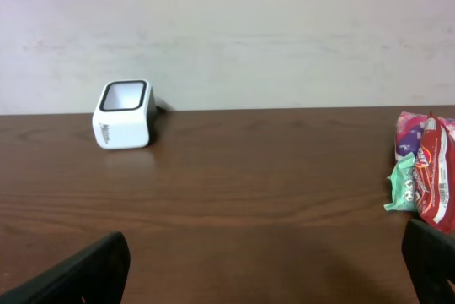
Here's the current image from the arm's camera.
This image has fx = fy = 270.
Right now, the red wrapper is 293 millimeters from the gripper tips.
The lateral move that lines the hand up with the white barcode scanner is 221 millimeters to the left.
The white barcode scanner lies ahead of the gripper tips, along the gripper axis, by 355 millimeters.
